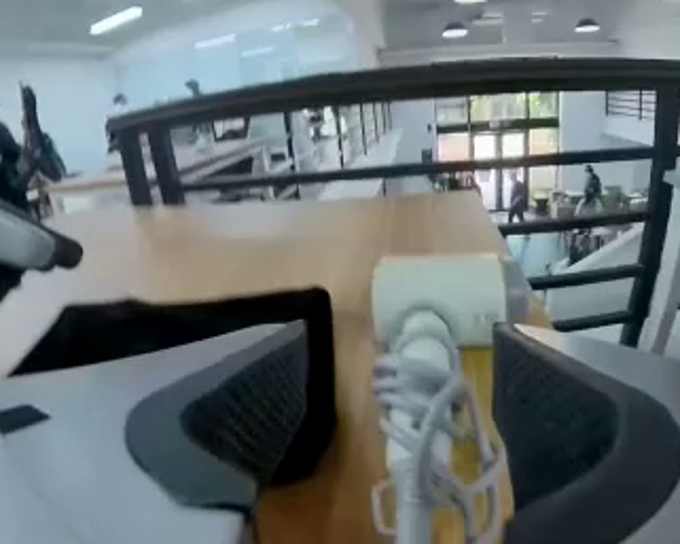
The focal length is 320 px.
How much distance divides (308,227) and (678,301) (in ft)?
2.904

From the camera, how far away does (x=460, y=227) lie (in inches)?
17.89

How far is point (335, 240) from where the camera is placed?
0.486m

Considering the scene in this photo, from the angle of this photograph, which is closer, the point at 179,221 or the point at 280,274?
the point at 280,274

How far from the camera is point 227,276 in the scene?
1.406 ft

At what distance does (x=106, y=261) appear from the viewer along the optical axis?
517 mm

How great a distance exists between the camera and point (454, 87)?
56.3 centimetres

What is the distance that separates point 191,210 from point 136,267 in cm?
27.1

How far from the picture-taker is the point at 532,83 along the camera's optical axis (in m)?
0.516

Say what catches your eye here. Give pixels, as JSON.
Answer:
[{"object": "dryer", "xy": [422, 339]}]

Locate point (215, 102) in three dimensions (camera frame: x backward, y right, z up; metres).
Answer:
(-0.701, -0.324, 0.395)

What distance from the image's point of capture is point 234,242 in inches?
20.74

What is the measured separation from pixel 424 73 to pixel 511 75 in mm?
192

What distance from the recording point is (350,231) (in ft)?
1.649

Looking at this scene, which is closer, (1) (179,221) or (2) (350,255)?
(2) (350,255)

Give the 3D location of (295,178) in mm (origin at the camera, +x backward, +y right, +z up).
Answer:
(-778, -115, 226)

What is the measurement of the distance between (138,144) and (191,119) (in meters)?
0.293

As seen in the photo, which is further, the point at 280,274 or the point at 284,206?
the point at 284,206
